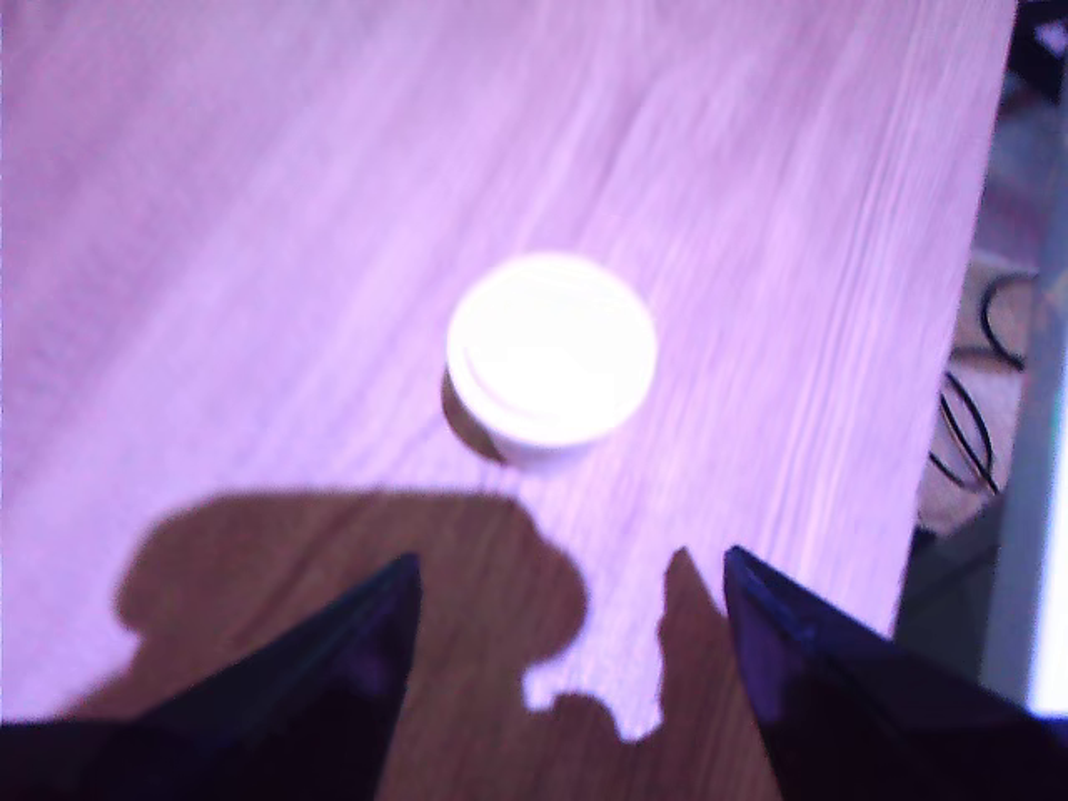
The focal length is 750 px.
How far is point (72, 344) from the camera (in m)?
0.173
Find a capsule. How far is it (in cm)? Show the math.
Pixel: (551, 356)
Opposite edges: (467, 414), (633, 290)
Apparent span = √((633 - 467)² + (414 - 290)²) = 207 px
True span ≈ 3.8 cm
Distance = focal length × true span / apparent span = 750 × 3.8 / 207 = 13.8 cm
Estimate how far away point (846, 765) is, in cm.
8.4
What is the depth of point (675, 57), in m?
0.217
